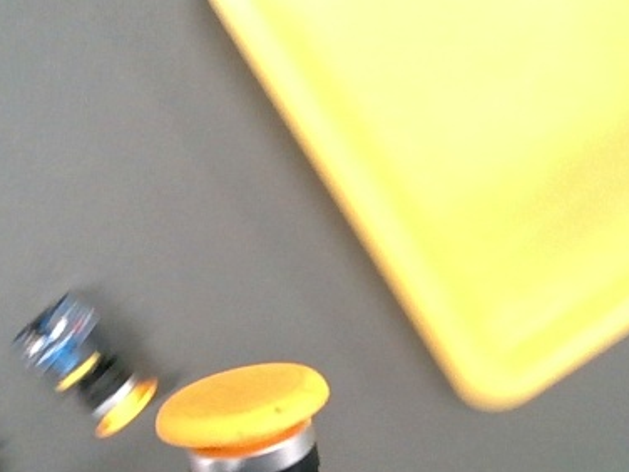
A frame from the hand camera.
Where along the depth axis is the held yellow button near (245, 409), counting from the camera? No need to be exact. About 14 centimeters
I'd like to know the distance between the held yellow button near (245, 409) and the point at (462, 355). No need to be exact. About 28 centimeters
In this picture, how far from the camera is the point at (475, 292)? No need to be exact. About 42 centimeters
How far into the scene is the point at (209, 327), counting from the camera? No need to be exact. About 40 centimeters
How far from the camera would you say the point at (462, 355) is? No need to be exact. About 39 centimeters
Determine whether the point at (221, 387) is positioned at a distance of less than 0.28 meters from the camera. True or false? True
